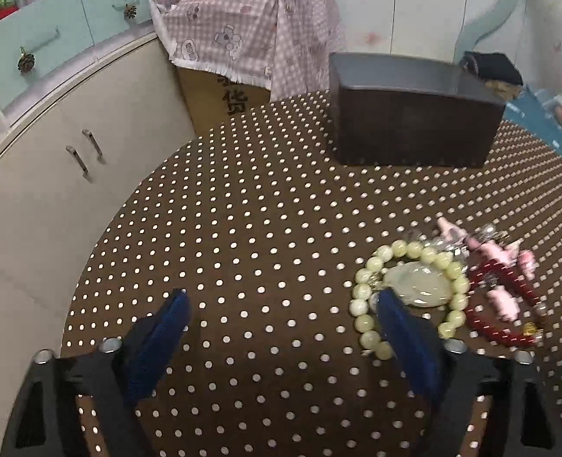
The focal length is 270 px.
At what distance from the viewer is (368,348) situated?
11.9cm

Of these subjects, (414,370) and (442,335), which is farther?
(442,335)

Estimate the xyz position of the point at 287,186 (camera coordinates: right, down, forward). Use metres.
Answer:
(0.005, -0.031, 0.200)

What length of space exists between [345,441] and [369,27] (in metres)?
1.615

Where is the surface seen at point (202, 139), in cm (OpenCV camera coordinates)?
(-8.1, -9.1, 25.8)

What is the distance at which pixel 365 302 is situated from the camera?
0.134m

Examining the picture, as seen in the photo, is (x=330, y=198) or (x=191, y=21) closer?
(x=330, y=198)

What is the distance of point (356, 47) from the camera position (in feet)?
3.978

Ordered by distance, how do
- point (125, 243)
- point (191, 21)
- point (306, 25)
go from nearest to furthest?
point (125, 243)
point (191, 21)
point (306, 25)

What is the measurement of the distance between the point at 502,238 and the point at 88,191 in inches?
32.50

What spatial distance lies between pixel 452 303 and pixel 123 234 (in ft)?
0.753

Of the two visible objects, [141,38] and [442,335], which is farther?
[141,38]

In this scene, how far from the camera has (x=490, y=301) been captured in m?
0.123

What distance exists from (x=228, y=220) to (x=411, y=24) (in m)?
1.549

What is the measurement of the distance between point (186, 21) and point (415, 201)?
0.903 meters

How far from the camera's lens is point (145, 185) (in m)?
0.222

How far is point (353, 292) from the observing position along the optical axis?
14.0 cm

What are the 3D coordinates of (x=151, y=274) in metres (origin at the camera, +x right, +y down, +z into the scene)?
(-0.086, 0.031, 0.163)

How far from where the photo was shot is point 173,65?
2.653 feet

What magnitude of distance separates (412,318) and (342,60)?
20.9 centimetres

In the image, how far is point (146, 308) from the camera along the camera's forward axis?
147 millimetres

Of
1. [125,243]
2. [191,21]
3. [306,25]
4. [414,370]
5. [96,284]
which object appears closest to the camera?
[414,370]

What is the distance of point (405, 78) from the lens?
16.5cm
